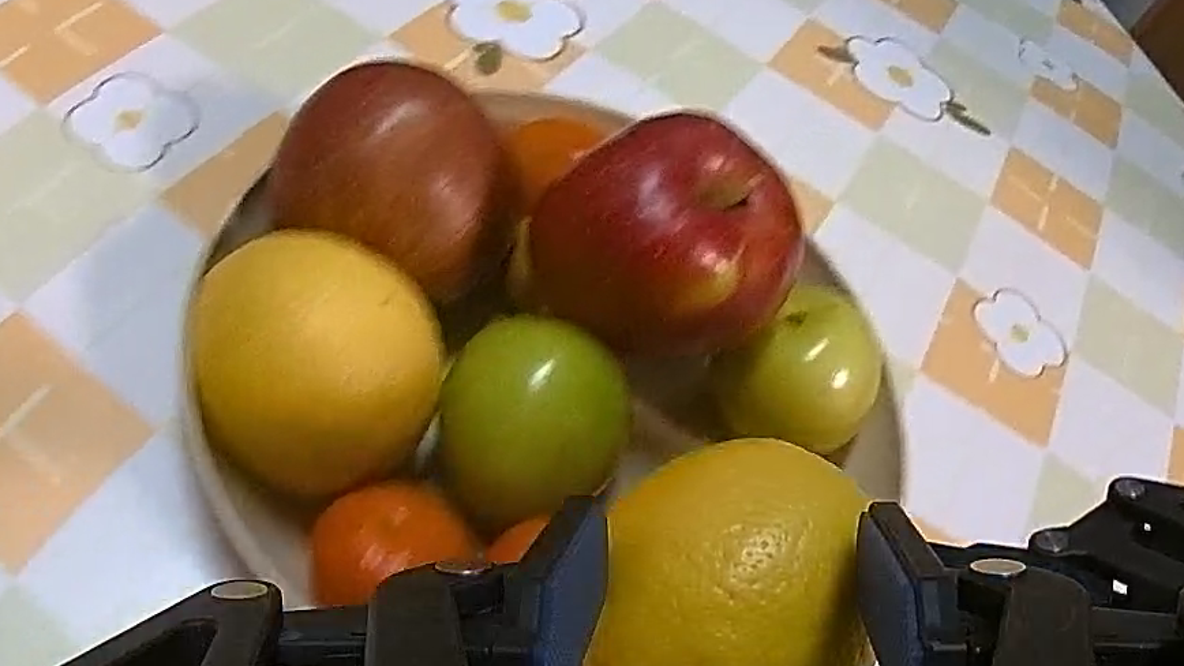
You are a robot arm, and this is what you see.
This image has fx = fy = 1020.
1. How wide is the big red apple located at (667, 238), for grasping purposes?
My estimate is 60 millimeters.
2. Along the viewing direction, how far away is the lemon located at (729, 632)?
145 millimeters from the camera.
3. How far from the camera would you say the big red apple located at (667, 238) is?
Depth: 229 millimeters.
